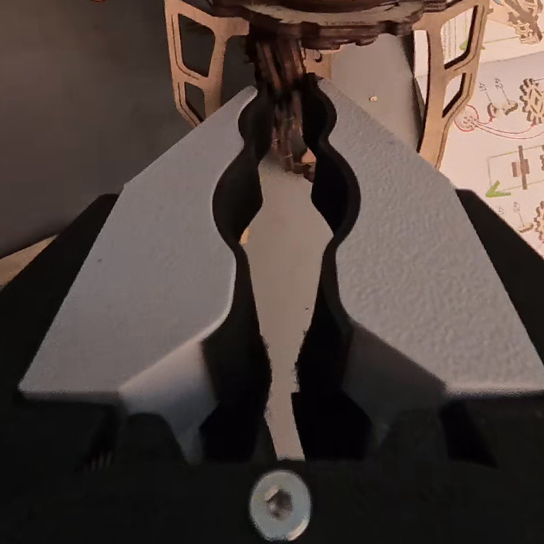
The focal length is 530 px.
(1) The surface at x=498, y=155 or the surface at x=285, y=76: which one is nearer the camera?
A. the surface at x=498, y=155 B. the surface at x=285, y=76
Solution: B.
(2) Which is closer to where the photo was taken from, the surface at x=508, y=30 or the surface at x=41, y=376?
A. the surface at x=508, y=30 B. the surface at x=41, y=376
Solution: B.
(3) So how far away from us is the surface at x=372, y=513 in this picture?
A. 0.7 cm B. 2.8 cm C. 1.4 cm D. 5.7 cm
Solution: D.
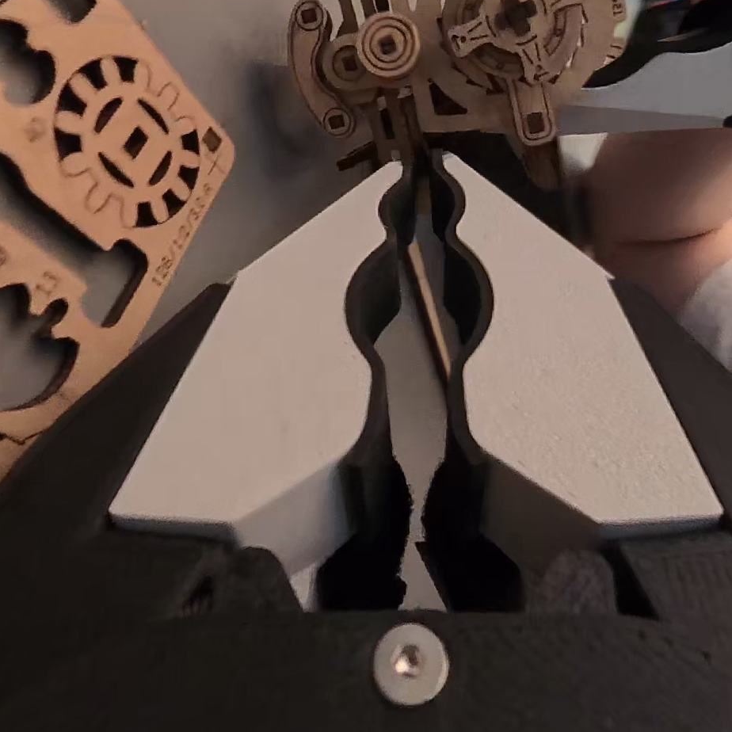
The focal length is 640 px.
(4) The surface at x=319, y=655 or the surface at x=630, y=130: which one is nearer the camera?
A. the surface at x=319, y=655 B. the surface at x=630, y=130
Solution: A.
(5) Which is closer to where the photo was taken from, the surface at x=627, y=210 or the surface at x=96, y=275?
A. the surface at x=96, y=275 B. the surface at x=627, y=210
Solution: A.
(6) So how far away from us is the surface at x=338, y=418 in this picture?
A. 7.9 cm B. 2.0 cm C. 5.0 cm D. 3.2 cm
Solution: A.
